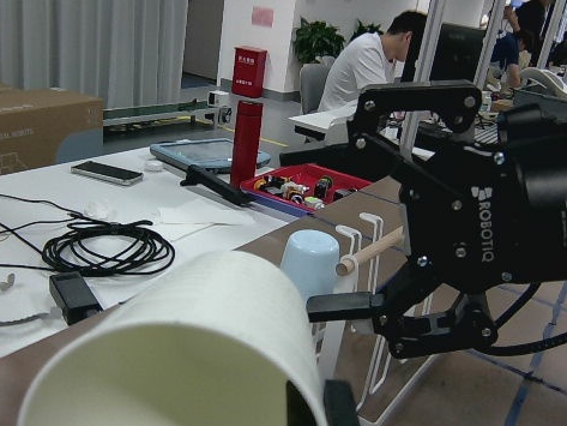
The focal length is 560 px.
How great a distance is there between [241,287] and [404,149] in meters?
0.11

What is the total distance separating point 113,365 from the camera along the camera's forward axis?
175mm

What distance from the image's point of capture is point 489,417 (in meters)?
0.55

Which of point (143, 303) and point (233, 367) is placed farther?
point (233, 367)

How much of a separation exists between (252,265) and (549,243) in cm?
11.8

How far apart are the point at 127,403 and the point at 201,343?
0.03 metres

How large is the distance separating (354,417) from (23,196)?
3.292 ft

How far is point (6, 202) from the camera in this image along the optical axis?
3.218ft

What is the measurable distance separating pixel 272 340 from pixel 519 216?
129 millimetres

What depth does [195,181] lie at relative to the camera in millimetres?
1160

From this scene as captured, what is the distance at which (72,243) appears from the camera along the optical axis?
0.87m

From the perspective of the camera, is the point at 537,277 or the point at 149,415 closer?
the point at 149,415

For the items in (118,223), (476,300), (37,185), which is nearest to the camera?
(476,300)

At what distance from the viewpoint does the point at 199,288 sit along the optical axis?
15.7 centimetres

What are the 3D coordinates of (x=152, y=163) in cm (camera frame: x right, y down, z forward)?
(-28.5, -10.7, 121.2)

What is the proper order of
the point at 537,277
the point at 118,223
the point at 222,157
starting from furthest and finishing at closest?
1. the point at 222,157
2. the point at 118,223
3. the point at 537,277

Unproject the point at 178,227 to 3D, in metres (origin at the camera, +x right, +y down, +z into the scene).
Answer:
(-0.185, 0.025, 0.977)

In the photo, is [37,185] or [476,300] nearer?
[476,300]

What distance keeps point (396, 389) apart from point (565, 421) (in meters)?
0.17

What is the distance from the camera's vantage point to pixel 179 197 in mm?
1084

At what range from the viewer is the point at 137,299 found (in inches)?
6.28

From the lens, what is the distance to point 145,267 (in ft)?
2.78

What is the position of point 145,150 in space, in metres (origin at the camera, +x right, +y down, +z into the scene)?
(-0.321, -0.145, 1.294)
